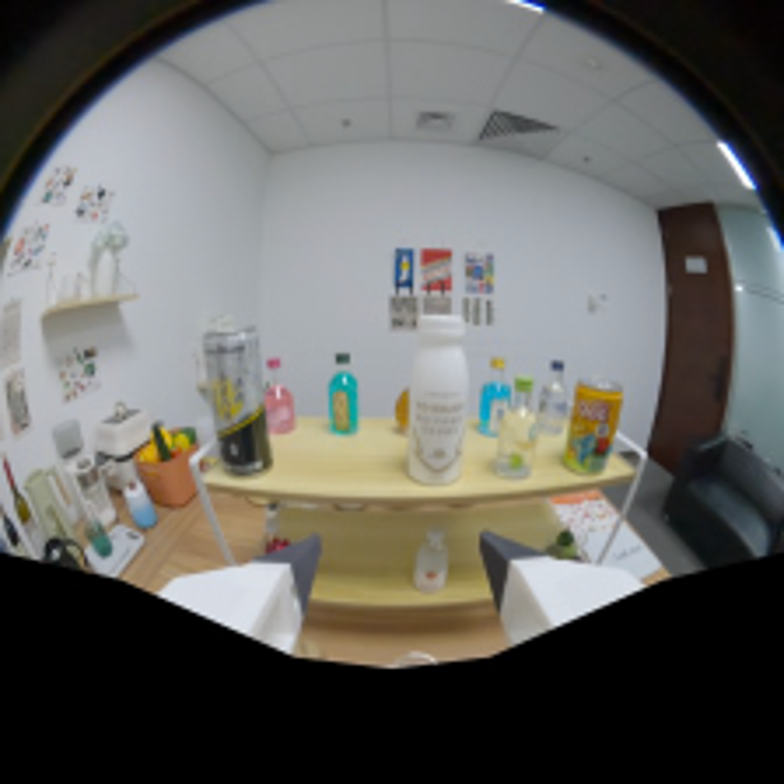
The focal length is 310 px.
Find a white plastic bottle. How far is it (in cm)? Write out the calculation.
Position in the image: (439, 379)
Endpoints: (411, 400), (467, 400)
Span in pixels = 467 - 411 = 56 px
Physical span ≈ 4.8 cm
Depth = focal length · physical span / span in pixels = 310 · 4.8 / 56 = 26.6 cm
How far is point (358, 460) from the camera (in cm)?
32.0
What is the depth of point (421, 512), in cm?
48.6
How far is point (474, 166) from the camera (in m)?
1.704
